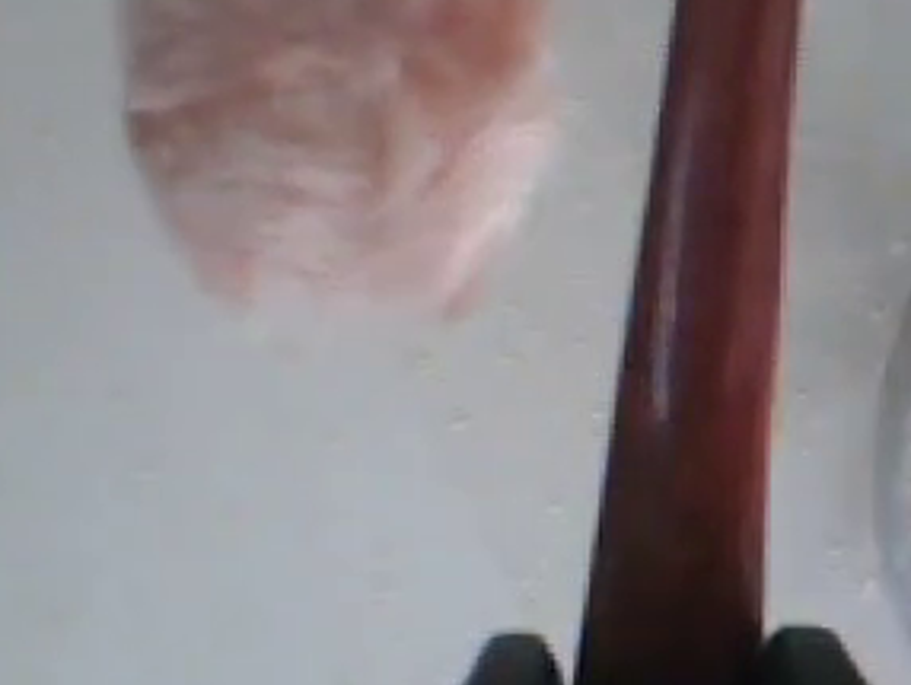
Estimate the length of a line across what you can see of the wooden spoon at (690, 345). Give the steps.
Physical size ≈ 1.1 cm
Endpoints: (629, 339), (775, 354)
Size in pixels = √((775 − 629)² + (354 − 339)²) = 147 px
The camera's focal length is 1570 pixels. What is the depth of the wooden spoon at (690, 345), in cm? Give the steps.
Depth = focal length × physical size / size in pixels = 1570 × 1.1 / 147 = 11.7 cm
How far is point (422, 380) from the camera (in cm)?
26.7
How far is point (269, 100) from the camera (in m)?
0.16
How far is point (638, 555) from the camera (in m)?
0.11
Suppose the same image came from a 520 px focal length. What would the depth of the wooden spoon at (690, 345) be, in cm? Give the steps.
Depth = focal length × physical size / size in pixels = 520 × 1.1 / 147 = 3.9 cm
